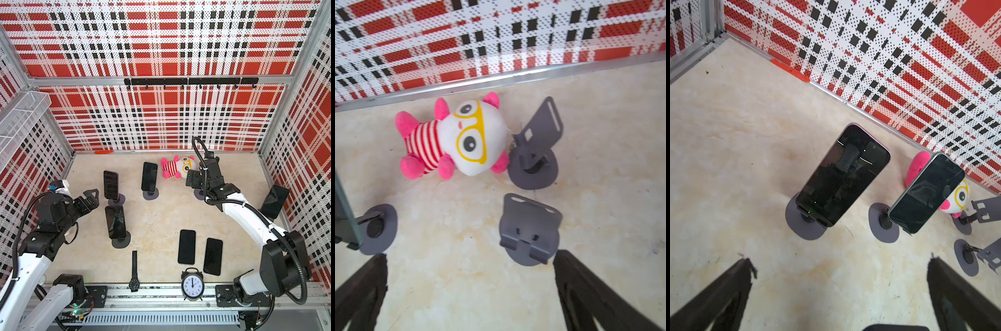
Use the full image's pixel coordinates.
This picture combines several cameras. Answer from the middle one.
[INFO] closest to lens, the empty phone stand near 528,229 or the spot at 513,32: empty phone stand near 528,229
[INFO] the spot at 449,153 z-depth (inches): 11
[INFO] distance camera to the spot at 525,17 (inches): 15
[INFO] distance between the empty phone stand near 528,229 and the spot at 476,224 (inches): 4
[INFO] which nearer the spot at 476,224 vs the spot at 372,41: spot at 476,224
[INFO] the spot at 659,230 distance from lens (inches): 11
